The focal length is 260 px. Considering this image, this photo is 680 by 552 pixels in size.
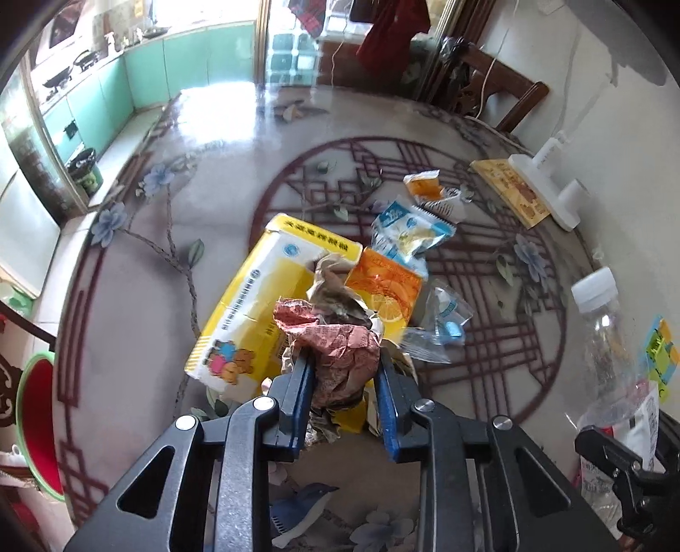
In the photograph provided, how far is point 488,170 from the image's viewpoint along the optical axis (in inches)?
14.96

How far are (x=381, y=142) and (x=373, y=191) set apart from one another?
12.7 centimetres

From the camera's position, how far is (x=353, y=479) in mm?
163

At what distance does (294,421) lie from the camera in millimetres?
73

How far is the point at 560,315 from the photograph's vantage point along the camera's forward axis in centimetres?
27.6

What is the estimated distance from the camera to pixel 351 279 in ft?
0.646

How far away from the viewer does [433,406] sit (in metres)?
0.075

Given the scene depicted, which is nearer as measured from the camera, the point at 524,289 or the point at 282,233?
the point at 282,233

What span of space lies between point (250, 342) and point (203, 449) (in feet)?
0.291

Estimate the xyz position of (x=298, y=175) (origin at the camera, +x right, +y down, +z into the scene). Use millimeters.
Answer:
(-50, -134, 293)

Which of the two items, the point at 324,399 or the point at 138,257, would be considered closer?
the point at 324,399

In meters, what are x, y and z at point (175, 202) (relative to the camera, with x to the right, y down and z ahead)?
(-0.190, -0.096, 0.247)

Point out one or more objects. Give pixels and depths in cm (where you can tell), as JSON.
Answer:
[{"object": "blue-and-white wrapper", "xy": [410, 229], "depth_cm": 26.1}, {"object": "patterned table", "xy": [204, 178], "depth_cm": 26.9}, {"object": "small orange wrapper", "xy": [425, 185], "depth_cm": 28.3}, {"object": "wooden chair", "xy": [506, 94], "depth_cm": 51.0}, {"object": "clear wrapper", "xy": [446, 319]}, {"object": "crumpled reddish-brown wrapper", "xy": [340, 340], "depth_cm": 10.1}]

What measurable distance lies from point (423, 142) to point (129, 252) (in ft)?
1.507

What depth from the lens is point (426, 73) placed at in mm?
766

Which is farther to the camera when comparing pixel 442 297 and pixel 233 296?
pixel 442 297

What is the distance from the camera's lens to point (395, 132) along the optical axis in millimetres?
386

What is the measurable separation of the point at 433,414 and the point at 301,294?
0.397 ft
